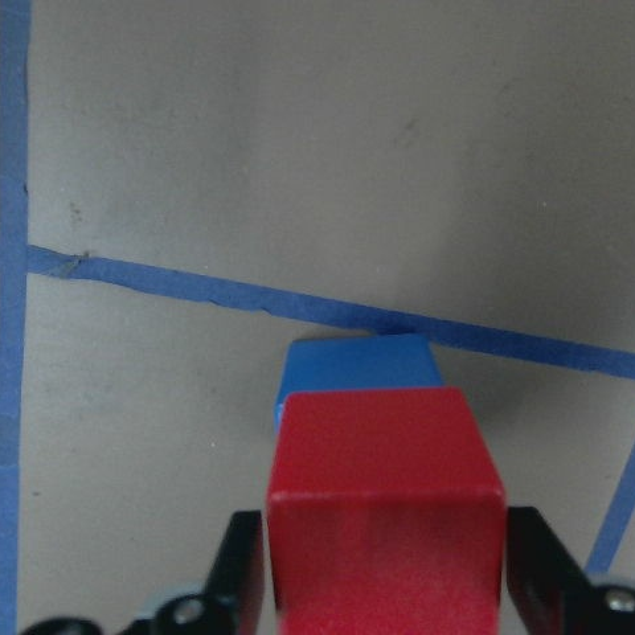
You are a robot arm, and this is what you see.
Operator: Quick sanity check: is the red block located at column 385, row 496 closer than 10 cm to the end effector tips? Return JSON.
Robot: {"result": true}
